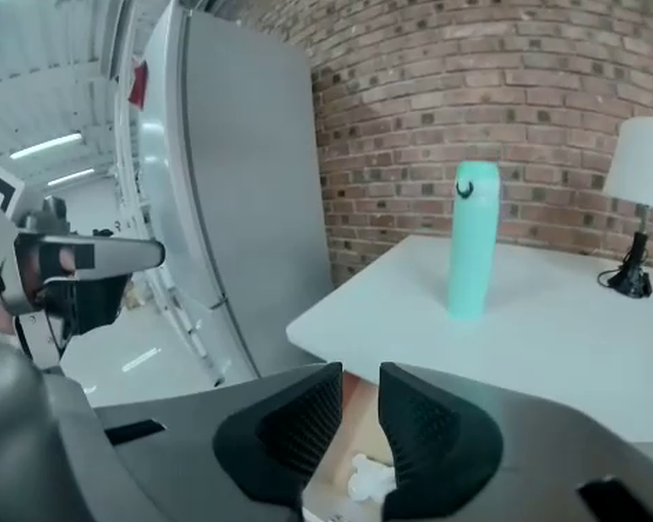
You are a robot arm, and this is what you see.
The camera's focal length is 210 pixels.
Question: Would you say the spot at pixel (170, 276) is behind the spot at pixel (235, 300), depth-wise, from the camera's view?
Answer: Yes.

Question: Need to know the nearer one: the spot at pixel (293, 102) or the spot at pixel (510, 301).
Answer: Should be the spot at pixel (510, 301).

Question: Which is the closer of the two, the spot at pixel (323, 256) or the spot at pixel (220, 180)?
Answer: The spot at pixel (220, 180), by the look of it.

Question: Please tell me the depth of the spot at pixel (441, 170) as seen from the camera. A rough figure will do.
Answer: 584 mm from the camera.

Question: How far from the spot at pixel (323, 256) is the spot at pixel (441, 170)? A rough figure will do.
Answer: ~571 mm

